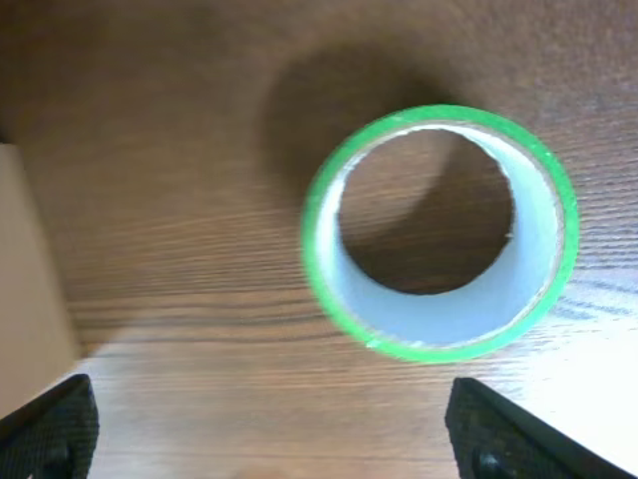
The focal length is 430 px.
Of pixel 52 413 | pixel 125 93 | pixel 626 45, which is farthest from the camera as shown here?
pixel 125 93

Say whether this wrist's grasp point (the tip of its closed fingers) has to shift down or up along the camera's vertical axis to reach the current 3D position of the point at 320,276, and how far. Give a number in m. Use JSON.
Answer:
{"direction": "up", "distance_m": 0.021}

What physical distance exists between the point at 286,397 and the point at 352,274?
82 mm

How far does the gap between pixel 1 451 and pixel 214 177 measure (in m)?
0.162

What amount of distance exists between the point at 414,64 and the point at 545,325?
12.8cm

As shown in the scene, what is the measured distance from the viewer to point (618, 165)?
183 millimetres

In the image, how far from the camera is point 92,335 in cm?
24.1

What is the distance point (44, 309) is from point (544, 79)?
0.868 feet

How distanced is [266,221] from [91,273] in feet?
0.356

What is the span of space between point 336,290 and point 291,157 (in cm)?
7.0

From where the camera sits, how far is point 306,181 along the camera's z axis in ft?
0.662

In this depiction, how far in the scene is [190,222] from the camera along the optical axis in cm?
21.5

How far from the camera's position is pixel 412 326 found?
17.6 centimetres

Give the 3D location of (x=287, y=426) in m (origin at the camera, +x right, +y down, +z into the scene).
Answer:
(-0.017, 0.103, 0.236)

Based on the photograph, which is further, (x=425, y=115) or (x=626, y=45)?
(x=626, y=45)

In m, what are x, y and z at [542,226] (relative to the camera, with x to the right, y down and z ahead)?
(0.078, -0.004, 0.159)

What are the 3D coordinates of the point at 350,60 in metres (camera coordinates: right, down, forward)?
(0.013, -0.077, 0.187)

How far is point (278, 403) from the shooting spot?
23.3cm

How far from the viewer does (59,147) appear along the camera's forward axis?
0.216m

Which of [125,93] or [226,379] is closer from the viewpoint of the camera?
[125,93]

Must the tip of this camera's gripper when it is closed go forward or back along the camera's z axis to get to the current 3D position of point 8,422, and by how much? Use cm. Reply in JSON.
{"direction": "back", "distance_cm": 3.0}

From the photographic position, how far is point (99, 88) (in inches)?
8.07

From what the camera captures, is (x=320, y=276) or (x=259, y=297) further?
(x=259, y=297)

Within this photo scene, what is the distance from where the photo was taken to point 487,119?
0.141 metres

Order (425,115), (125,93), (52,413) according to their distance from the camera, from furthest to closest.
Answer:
(125,93)
(425,115)
(52,413)

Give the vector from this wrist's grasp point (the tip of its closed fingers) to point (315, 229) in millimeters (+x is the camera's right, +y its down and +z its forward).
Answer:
(8, -38, 63)

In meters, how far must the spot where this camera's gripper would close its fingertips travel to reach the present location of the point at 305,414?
0.150
